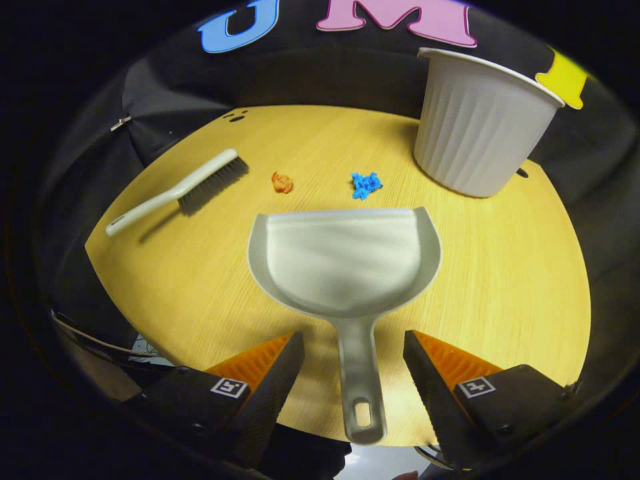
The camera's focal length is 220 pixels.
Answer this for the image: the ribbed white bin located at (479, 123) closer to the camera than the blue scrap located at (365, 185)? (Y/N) Y
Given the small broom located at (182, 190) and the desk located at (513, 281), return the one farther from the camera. Comparing how far the small broom located at (182, 190) and the desk located at (513, 281) are from the camera, the farther is the small broom.
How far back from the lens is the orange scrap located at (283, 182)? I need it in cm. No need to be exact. From the lens, the orange scrap located at (283, 182) is about 30 centimetres away.
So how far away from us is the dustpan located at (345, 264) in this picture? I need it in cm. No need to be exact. The z-distance from the camera to the dustpan located at (345, 264) is 22 centimetres.
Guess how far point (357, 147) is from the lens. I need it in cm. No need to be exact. Relative to the camera, point (357, 147) sits at a depth of 36 centimetres.
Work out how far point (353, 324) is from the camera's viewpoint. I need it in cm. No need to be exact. The z-distance from the camera to point (353, 324) is 14 centimetres.
